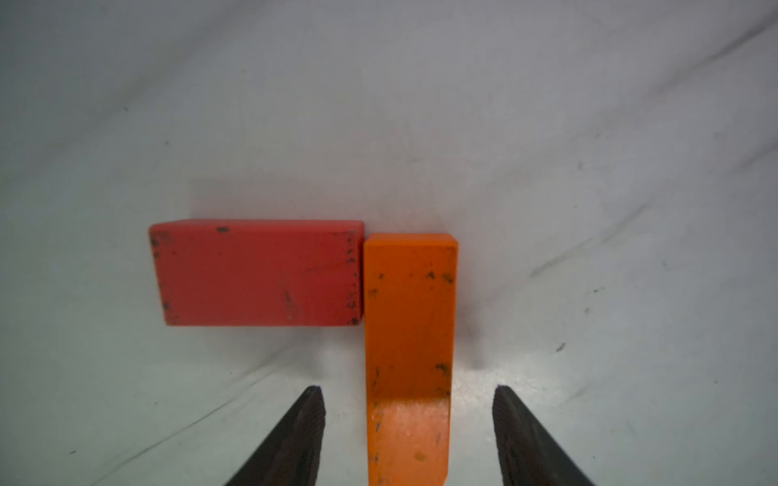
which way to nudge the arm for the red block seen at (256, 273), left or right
Left!
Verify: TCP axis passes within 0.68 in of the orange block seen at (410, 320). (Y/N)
N
